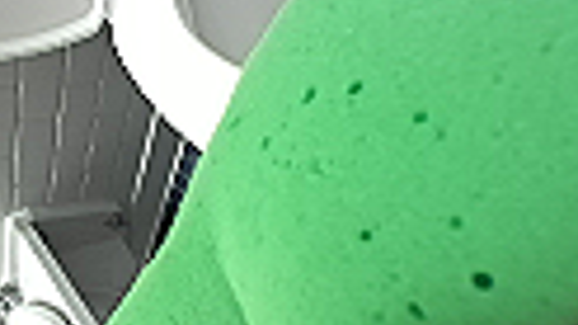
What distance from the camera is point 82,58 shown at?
75.9 centimetres

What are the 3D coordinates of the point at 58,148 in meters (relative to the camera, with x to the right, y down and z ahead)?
(-0.493, -0.031, 0.833)

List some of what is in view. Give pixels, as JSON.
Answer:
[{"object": "sponge", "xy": [425, 176]}]

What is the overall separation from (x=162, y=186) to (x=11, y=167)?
0.42 meters

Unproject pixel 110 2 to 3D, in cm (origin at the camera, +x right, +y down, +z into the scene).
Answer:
(-18.7, -16.8, 42.1)

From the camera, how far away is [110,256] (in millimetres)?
1031

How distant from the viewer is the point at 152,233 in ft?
4.10

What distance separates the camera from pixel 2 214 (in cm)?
82.0

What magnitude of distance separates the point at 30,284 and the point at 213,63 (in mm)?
764

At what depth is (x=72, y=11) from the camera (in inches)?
16.40

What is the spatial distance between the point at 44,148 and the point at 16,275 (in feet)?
1.03

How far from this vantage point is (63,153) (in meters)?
0.85

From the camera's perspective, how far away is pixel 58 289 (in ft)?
2.42

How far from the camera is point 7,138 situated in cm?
73.7

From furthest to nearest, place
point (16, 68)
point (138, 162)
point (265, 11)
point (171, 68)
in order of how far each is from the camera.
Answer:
1. point (138, 162)
2. point (16, 68)
3. point (265, 11)
4. point (171, 68)

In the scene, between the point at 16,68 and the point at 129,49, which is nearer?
the point at 129,49

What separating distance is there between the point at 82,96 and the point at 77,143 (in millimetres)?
116

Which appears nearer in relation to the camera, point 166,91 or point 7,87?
point 166,91
